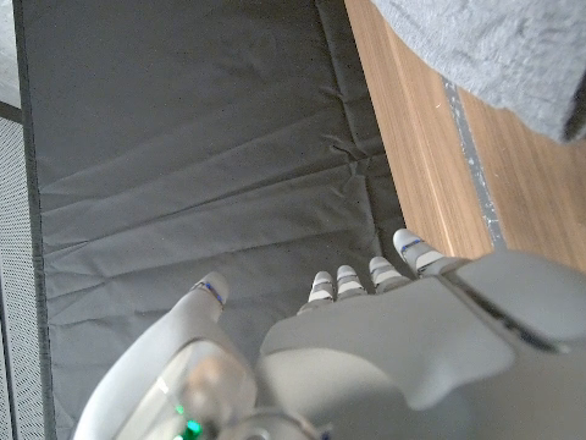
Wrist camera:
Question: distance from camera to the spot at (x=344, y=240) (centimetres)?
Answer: I'd say 48.3cm.

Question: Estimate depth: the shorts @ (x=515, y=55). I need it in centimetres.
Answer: 16.2cm, roughly.

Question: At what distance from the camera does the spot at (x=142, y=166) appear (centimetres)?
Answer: It's 56.9cm away.

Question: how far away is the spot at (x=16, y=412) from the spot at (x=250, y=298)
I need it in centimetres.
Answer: The distance is about 127.8cm.

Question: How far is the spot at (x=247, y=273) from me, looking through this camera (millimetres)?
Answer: The camera is 504mm from the spot at (x=247, y=273).

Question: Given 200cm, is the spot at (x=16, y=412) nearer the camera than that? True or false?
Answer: True.

